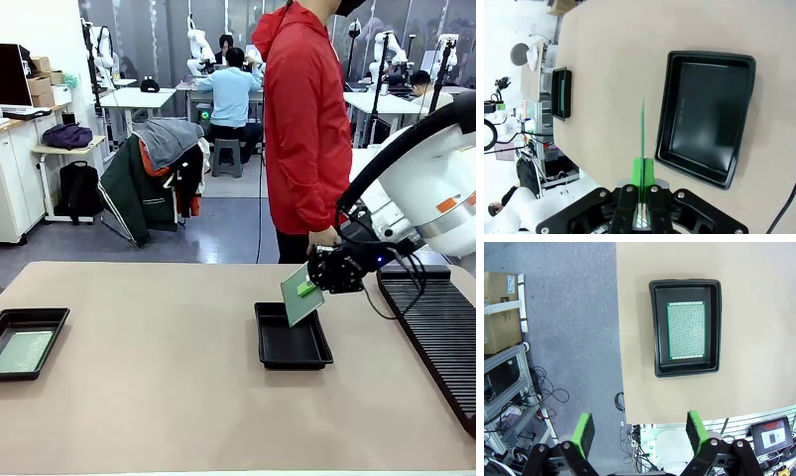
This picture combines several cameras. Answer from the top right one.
Q: What distance is there between the empty tray located at [706, 119] and pixel [493, 105]? A rough figure will do. Tell me briefly.
A: Best guess: 25 inches.
Q: Is the empty tray located at [706, 119] out past 4.2 inches from the camera? (Y/N)
A: Y.
Q: What is the depth value of pixel [493, 105]? A rough figure will do. Tell me briefly.
A: 18 inches or so.
Q: I want to know how far pixel [694, 13] is from the camera. A rough figure will do. Tell me briefly.
A: Estimated at 10 inches.
Q: For pixel [738, 217] and pixel [765, 31], which is farther from the camera? Tell me briefly.
A: I think pixel [738, 217].
